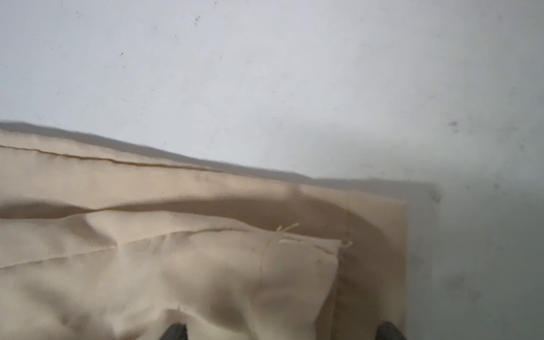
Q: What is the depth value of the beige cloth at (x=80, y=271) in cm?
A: 14.2 cm
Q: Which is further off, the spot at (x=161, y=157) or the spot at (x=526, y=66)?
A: the spot at (x=161, y=157)
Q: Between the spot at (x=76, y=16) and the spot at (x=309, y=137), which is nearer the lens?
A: the spot at (x=309, y=137)
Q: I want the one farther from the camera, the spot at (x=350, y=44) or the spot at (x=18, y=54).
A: the spot at (x=18, y=54)
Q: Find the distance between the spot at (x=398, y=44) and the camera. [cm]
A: 13.4 cm
